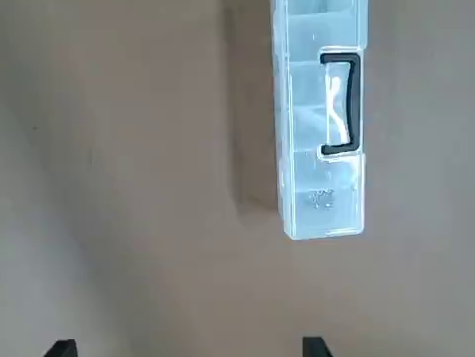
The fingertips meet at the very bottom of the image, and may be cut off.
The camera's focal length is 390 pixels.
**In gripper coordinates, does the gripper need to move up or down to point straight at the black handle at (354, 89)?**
up

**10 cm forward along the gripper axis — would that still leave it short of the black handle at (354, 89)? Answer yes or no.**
yes

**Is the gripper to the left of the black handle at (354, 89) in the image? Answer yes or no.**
yes

